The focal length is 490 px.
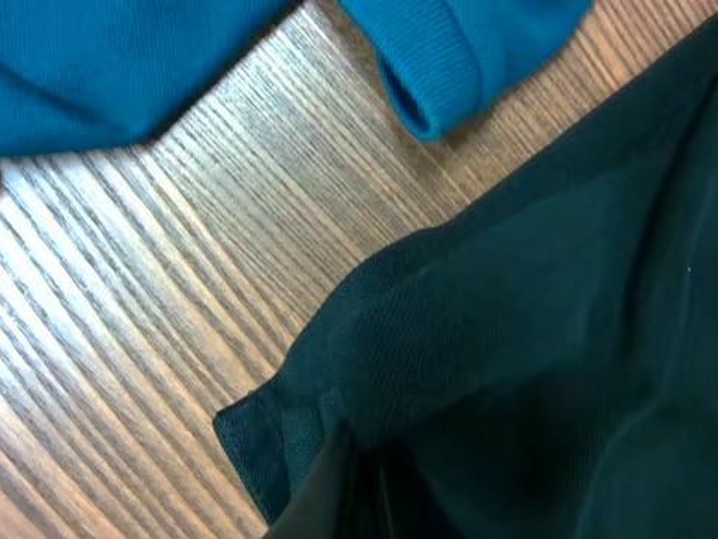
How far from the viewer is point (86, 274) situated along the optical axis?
0.475ft

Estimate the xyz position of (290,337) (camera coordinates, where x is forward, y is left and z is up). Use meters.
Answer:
(0.150, 0.021, -0.021)

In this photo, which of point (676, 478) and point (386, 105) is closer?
point (386, 105)

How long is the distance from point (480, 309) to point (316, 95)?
0.08 meters

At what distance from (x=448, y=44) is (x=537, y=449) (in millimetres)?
127

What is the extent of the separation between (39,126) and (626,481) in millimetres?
209

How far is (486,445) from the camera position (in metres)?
0.16

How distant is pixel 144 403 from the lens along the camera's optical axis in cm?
15.0

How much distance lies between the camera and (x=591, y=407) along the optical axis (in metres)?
0.16

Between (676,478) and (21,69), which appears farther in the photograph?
(676,478)

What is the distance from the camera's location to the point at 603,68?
0.484 feet

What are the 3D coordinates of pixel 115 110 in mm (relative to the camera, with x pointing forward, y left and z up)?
(133, 66, 44)

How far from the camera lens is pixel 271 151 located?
0.14 metres

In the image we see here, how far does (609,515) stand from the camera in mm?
164

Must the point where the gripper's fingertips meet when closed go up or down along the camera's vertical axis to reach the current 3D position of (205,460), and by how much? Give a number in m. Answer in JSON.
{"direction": "down", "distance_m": 0.026}

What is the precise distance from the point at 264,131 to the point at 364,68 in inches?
1.38

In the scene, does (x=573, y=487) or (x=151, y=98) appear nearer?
(x=151, y=98)

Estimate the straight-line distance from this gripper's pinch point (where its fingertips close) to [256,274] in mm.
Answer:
69

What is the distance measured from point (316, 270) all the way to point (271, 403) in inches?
1.70

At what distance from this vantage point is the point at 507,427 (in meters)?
0.16

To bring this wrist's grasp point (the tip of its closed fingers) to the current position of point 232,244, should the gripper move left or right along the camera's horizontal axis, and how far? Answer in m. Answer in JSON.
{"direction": "left", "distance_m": 0.039}

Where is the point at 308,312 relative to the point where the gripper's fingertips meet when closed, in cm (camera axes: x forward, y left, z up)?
(5.5, 1.7, 2.1)

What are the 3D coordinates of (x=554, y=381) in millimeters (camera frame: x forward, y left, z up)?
(156, -64, -36)

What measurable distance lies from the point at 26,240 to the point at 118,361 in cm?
4.4

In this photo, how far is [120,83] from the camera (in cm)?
13.2
